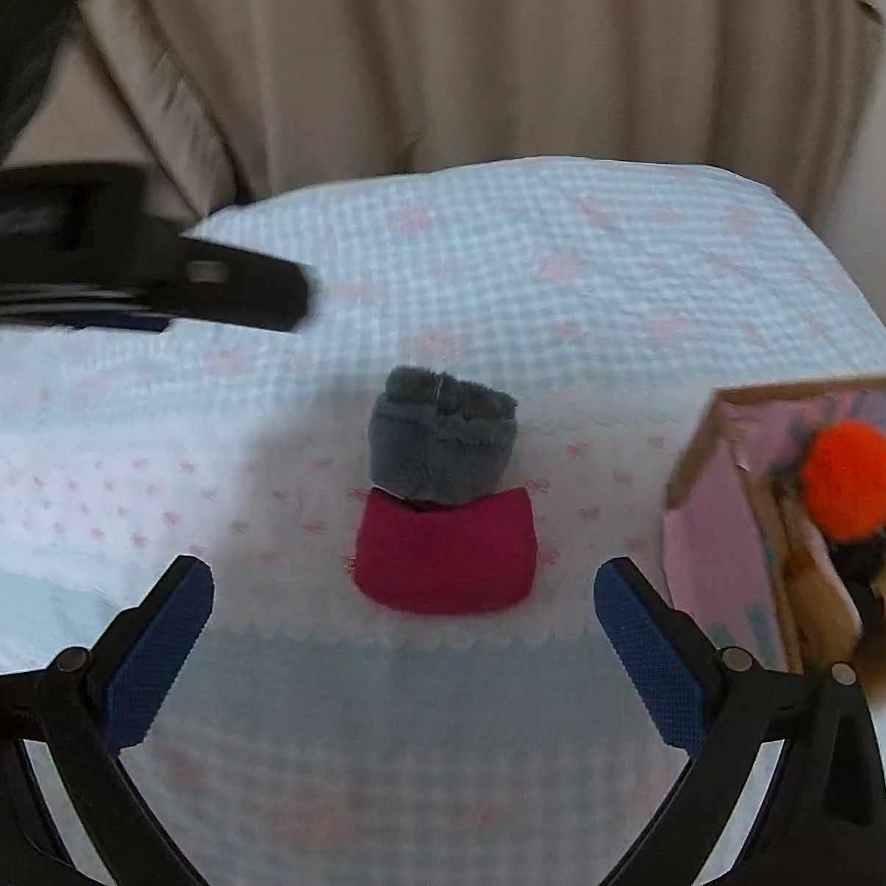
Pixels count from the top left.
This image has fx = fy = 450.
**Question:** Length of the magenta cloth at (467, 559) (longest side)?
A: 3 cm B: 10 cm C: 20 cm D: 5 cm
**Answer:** B: 10 cm

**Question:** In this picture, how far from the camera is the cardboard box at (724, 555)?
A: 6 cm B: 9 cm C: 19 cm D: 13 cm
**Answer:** C: 19 cm

